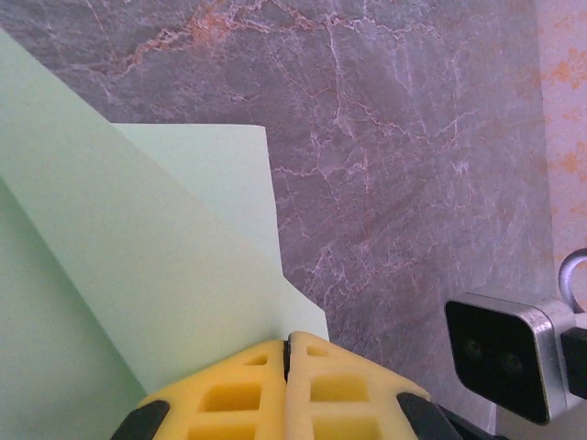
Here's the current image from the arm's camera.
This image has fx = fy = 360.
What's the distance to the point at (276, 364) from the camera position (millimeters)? ~75 mm
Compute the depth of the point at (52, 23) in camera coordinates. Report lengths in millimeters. ~76 mm
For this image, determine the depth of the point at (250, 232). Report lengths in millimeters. ~111 mm
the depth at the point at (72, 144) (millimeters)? ~69 mm
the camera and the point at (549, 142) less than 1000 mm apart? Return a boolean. true
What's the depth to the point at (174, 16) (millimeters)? ~97 mm
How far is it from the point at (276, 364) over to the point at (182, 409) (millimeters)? ~21 mm
